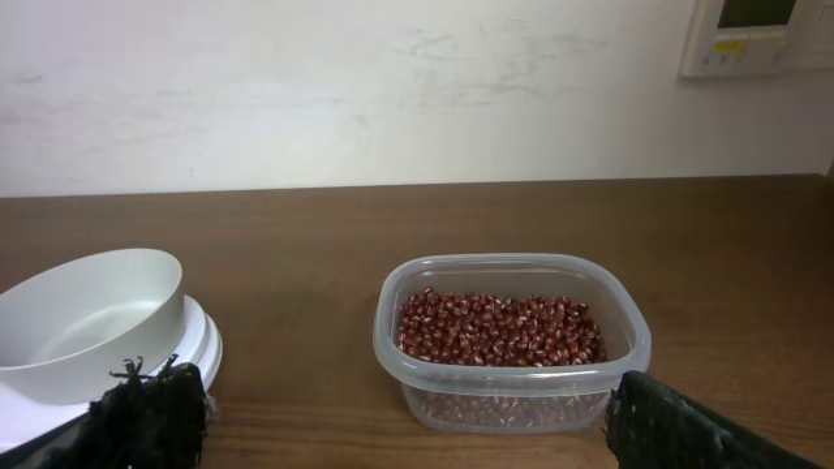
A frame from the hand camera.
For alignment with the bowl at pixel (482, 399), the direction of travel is right.
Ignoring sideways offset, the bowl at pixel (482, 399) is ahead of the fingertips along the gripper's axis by 4 inches.
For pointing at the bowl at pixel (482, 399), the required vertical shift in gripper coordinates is down.
